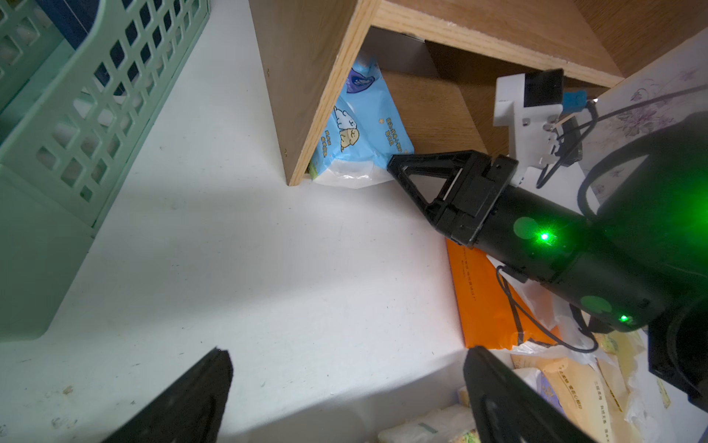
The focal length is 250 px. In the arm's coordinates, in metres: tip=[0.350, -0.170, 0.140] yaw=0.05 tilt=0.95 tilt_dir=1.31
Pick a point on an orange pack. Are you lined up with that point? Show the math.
Orange pack: pixel (490, 329)
Spot straight below the gripper: (286, 346)
Offset right in the image: about 0.196 m
Offset up in the image: about 0.013 m
Image right, in the arm's axes = (cos(yaw), sin(yaw)) = (cos(0.05), sin(0.05)) = (0.999, 0.050)
Image up, in the arm's axes = (-sin(yaw), cos(yaw)) = (-0.050, 0.999)
Move = offset right * image right + offset up * image up = 0.196 * (0.999, 0.050) + 0.013 * (-0.050, 0.999) = (0.195, 0.023) m
Target = tip + move = (0.350, -0.170) + (0.195, 0.023) = (0.545, -0.147) m
Distance to move = sqrt(0.195^2 + 0.023^2) = 0.196 m
Lined up (within 0.02 m)? 0.196 >= 0.02, so no
